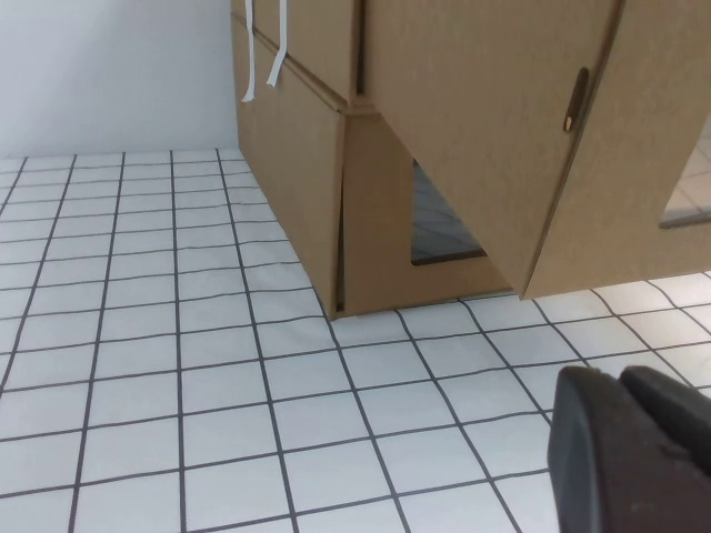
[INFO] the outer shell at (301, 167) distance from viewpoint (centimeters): 47
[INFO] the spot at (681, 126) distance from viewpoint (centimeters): 22
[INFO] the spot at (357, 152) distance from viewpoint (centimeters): 39
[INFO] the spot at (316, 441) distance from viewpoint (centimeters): 35
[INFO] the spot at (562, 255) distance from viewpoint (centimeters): 24
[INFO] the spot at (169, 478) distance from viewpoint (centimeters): 32
